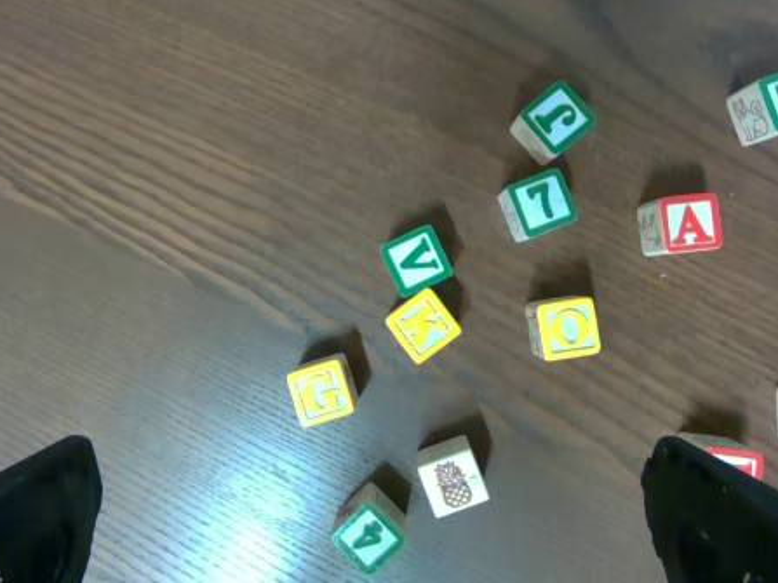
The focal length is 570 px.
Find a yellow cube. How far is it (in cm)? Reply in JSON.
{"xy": [425, 329], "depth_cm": 29.9}
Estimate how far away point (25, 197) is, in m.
0.348
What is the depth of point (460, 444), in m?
0.308
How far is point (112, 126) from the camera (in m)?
0.345
